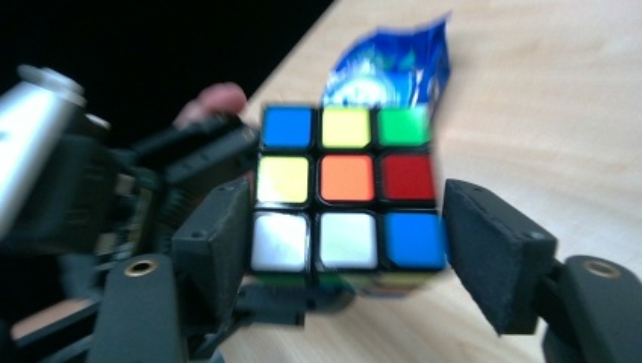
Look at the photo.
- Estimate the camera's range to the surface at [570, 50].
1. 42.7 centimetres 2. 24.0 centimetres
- 2.
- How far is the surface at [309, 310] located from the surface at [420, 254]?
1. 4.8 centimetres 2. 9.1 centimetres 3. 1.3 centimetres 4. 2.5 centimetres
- 1.
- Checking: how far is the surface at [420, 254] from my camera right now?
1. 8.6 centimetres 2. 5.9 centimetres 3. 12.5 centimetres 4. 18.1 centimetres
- 1.
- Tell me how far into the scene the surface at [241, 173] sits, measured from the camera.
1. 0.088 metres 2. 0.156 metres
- 2.
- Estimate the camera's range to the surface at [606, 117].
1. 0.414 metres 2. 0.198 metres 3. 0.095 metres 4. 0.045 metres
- 2.
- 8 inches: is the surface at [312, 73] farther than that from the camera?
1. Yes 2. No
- 1.
